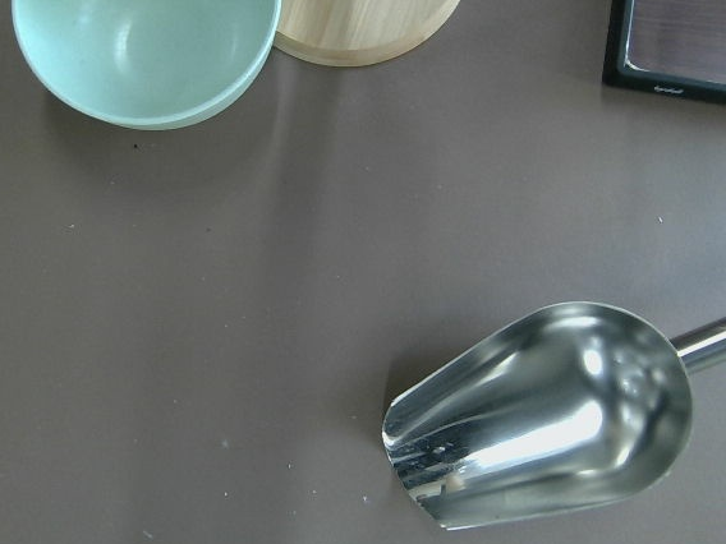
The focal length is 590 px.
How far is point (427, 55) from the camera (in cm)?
34.6
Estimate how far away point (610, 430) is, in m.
0.293
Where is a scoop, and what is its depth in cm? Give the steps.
Pixel: (541, 415)
Edge pixels: (382, 438), (689, 387)
Span in the image = √((689 − 382)² + (438 − 387)²) = 311 px
True span ≈ 15.0 cm
Depth = focal length × true span ÷ span in the image = 590 × 15.0 ÷ 311 = 28.5 cm
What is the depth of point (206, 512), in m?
0.320
